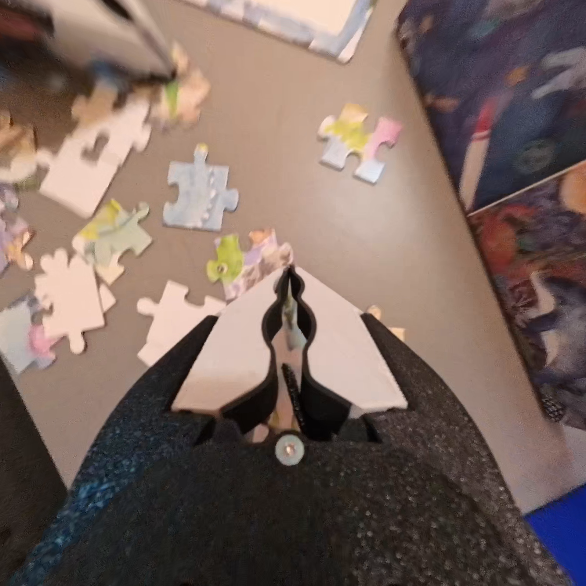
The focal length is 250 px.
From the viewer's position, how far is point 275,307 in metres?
0.101

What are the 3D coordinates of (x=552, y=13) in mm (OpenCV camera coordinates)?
(120, -129, 114)

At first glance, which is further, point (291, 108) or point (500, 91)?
point (291, 108)

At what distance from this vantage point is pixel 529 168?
0.454ft

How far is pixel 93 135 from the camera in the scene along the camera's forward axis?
191mm

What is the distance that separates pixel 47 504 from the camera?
17.2cm

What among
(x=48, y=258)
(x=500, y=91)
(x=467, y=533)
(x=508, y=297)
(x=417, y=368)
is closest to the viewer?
(x=467, y=533)

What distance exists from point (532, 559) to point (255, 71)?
0.267 metres

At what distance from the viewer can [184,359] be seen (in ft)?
0.252

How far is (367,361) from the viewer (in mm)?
76

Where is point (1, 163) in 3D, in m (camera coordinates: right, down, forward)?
(-0.229, -0.102, 0.193)

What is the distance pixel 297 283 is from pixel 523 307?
157mm

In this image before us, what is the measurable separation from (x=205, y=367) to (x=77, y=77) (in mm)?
266

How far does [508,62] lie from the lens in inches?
5.21

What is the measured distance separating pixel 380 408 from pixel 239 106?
0.221 m

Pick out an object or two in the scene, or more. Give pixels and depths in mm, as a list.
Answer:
- dark space-themed box (507, 111): 140 mm
- green creature (244, 260): 184 mm

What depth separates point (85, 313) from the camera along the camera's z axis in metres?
0.188
